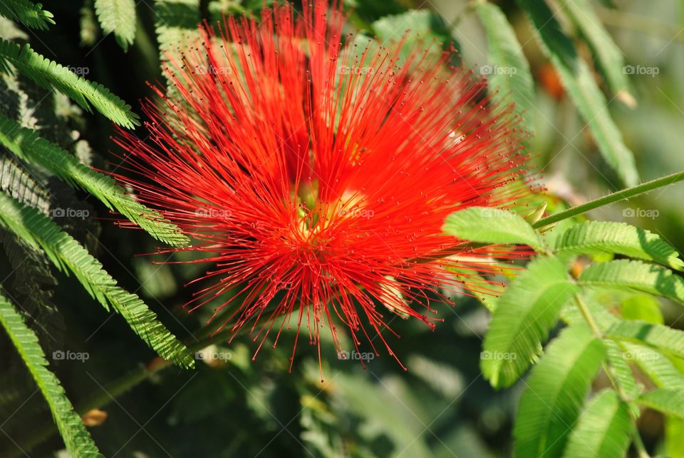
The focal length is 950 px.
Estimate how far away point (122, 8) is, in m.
0.21
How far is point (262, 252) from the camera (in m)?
0.21
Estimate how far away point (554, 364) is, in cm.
16.3
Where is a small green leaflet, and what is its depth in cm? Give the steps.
Pixel: (524, 320)
Edges: (490, 382), (557, 260)
Size in the image = sqrt((557 - 490)^2 + (382 - 260)^2) = 139 px
True size ≈ 2.4 cm
Depth = focal length * true size / size in the image = 950 * 2.4 / 139 = 16.4 cm
